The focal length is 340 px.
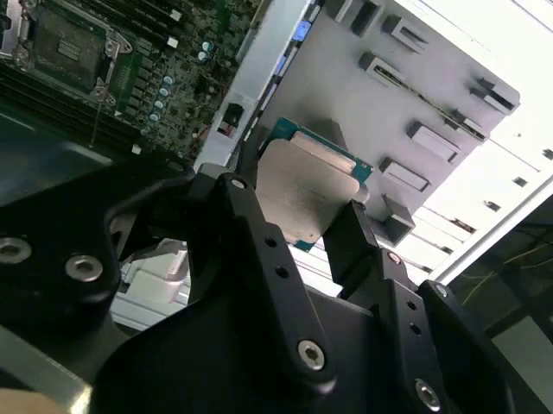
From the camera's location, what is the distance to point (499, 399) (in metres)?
0.080

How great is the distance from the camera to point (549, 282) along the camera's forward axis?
1564mm

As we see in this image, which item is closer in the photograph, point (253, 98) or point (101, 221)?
point (101, 221)

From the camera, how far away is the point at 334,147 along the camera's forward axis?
0.450 feet

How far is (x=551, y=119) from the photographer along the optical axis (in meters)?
0.360

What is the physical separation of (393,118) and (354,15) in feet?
0.354

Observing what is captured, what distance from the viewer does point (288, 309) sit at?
6.8cm

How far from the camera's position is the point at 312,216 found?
0.149m

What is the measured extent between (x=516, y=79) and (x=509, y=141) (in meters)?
0.068

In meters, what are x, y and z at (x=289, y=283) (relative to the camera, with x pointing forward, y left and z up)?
(0.075, -0.003, -0.017)

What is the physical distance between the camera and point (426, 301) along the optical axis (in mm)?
109

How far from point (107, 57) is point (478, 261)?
1.632 metres

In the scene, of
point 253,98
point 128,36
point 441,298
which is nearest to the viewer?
point 441,298

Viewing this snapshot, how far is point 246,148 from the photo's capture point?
0.140 meters

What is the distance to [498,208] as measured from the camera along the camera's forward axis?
41.8cm

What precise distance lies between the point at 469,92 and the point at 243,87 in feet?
0.878

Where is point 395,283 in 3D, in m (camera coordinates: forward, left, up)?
(0.099, -0.035, -0.023)

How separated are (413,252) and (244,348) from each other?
43.7 cm

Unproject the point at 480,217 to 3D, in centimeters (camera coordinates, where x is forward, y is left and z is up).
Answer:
(42.6, -25.8, -1.6)

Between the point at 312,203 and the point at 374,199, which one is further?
the point at 374,199

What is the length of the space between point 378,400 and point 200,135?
304mm

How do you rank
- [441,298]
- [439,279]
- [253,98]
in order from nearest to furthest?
[441,298] < [253,98] < [439,279]

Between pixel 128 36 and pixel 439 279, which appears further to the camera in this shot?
pixel 439 279
